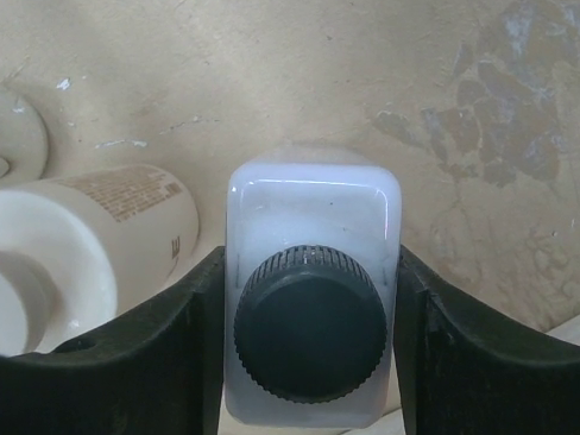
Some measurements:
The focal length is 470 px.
Distance of pixel [351, 344] from the lens, in meters? Digits only.
0.109
Tell me how far into the scene the bottle at [313, 199] sits, measured from the camera. Use meters. Digits only.
0.123
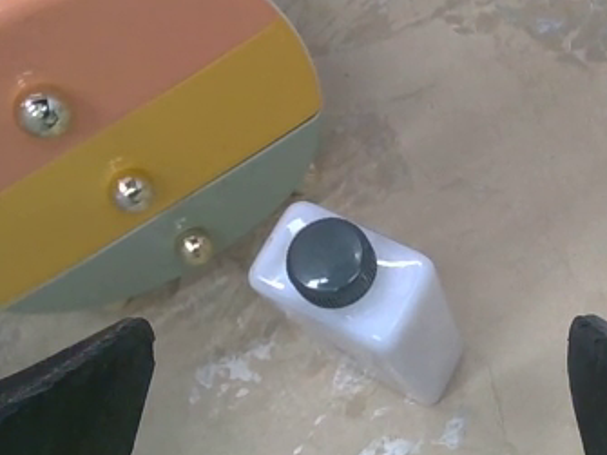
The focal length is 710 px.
Distance of the drawer box at [44, 82] from the lens, in meters? Digits only.
0.311
Tell me how far into the scene pixel [350, 202] sits, measured from the camera. Use meters. Digits only.
0.492
